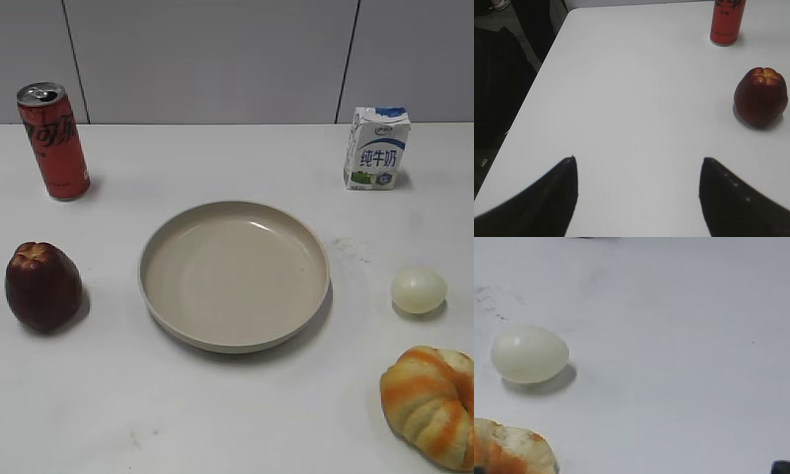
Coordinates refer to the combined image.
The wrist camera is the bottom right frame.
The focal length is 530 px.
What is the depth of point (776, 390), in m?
0.433
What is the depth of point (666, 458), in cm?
38.4
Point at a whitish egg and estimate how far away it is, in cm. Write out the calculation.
Position in the image: (532, 354)
Opposite edges: (490, 355), (568, 355)
Apparent size = 568 - 490 = 78 px
True size ≈ 5.8 cm
Depth = focal length × true size / apparent size = 530 × 5.8 / 78 = 39.4 cm
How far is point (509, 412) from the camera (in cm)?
40.3
